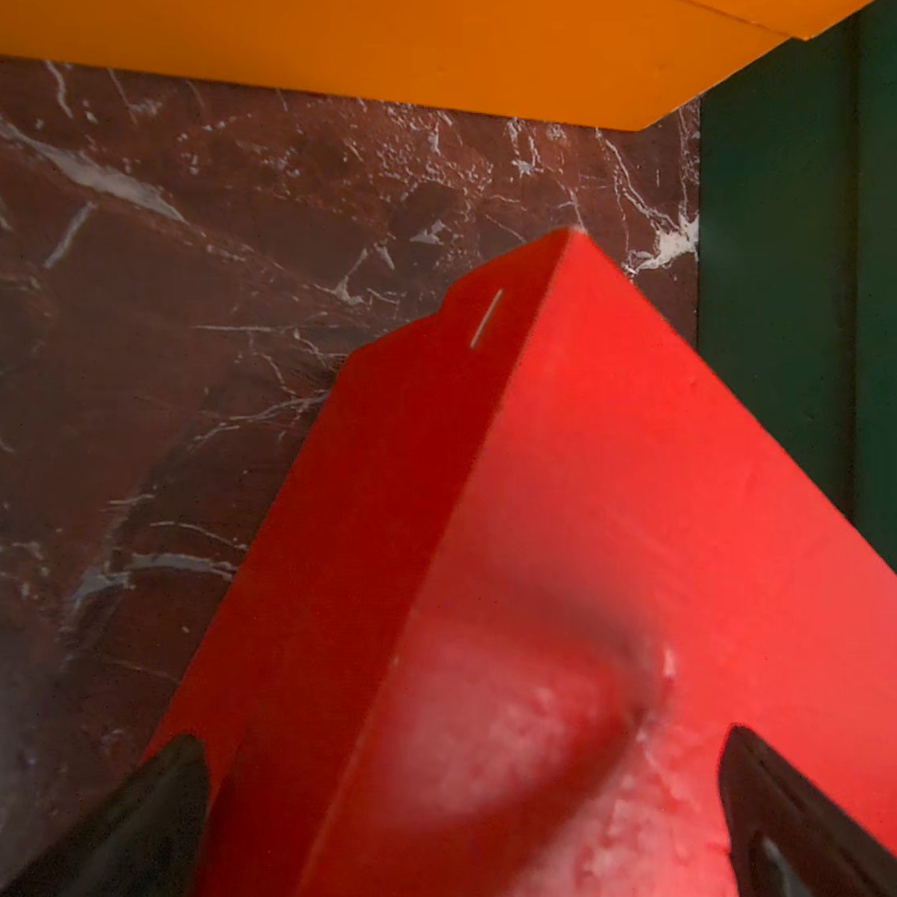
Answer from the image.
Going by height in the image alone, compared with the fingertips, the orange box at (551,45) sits higher.
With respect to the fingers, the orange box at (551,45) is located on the right.
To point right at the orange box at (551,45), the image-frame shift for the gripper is up.
